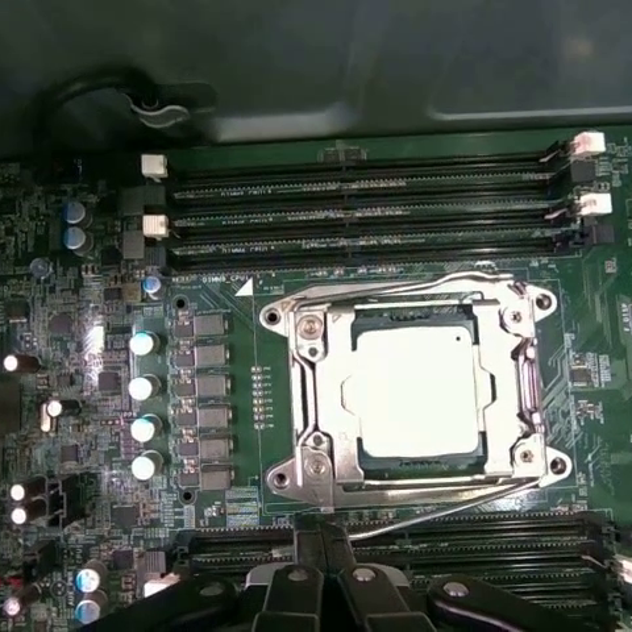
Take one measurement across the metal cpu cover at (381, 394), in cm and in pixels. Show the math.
Real size ≈ 8.3 cm
Edge pixels: (292, 402), (539, 380)
Apparent size = √((539 - 292)² + (402 - 380)²) = 248 px
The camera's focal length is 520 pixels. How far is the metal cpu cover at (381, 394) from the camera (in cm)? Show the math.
Depth = focal length × real size / apparent size = 520 × 8.3 / 248 = 17.4 cm
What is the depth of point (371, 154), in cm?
18.6
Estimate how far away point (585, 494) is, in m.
0.175
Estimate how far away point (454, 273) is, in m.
0.180
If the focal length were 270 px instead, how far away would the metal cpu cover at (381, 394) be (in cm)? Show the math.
Depth = focal length × real size / apparent size = 270 × 8.3 / 248 = 9.0 cm
